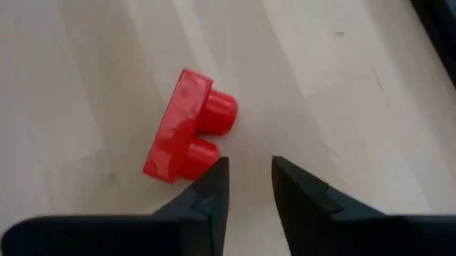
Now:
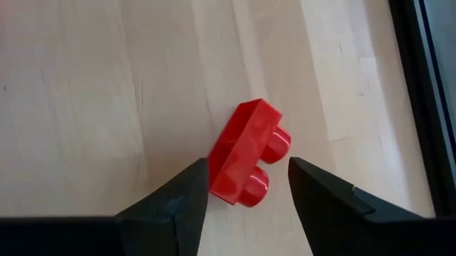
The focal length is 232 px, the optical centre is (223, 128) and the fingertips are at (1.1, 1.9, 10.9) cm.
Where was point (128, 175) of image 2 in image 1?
[93, 170]
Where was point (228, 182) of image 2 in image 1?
[160, 158]
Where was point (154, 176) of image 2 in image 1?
[117, 167]
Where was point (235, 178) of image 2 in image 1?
[166, 152]
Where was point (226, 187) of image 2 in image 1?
[160, 164]
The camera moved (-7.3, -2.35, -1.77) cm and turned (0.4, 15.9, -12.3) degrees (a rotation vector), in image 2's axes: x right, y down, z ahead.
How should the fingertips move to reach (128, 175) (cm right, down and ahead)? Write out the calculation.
Match in image 1: (93, 170)
Lens distortion: small
Without the rotation = (93, 170) rotated by (-0.4, -15.9, 12.3) degrees = (-19, 138)
Shift in x = -19 − 128 = -147 px
Pixels from centre = -19 − 223 = -242 px
Depth = (focal length × move right − pixels from centre × move ahead) / shift = (232 × (-7.3) − (-242) × (-1.77)) / (-147) = (-1693.6 − 428.34) / (-147) = -2121.94 / (-147) = 14.4 cm
Right of the camera = (x − centre x) × depth / focal length = (128 − 223) × 14.4 / 232 = -5.9 cm
Down from the camera = (y − centre y) × depth / focal length = (175 − 128) × 14.4 / 232 = 2.9 cm
Offset = (right, down, depth) − fingertips = (-5.9, 2.9, 14.4) − (1.1, 1.9, 10.9) = (-7.0, 1.0, 3.5) cm
If I closed now, would that point be between the fingertips? no
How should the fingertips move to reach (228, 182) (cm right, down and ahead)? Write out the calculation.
Match in image 1: (160, 158)
Lens distortion: small
Without the rotation = (160, 158) rotated by (-0.4, -15.9, 12.3) degrees = (77, 140)
Shift in x = 77 − 228 = -151 px
Pixels from centre = 77 − 223 = -146 px
Depth = (focal length × move right − pixels from centre × move ahead) / shift = (232 × (-7.3) − (-146) × (-1.77)) / (-151) = (-1693.6 − 258.42) / (-151) = -1952.02 / (-151) = 12.9 cm
Right of the camera = (x − centre x) × depth / focal length = (228 − 223) × 12.9 / 232 = 0.3 cm
Down from the camera = (y − centre y) × depth / focal length = (182 − 128) × 12.9 / 232 = 3.0 cm
Offset = (right, down, depth) − fingertips = (0.3, 3.0, 12.9) − (1.1, 1.9, 10.9) = (-0.8, 1.1, 2.0) cm
If I closed now, would that point be between the fingertips? maybe
